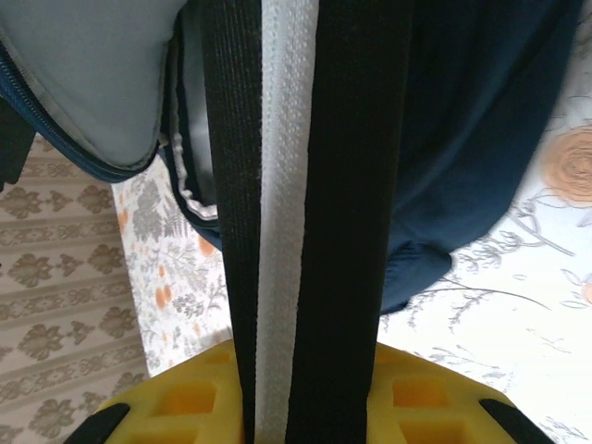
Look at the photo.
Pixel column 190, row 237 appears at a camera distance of 51 centimeters.
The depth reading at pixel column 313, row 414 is 6 centimeters.
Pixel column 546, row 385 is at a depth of 20 centimeters.
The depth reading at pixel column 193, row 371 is 7 centimeters.
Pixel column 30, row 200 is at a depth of 74 centimeters.
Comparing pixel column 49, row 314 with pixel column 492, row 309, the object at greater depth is pixel column 49, row 314.
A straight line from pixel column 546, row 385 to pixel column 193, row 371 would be 21 centimeters long.
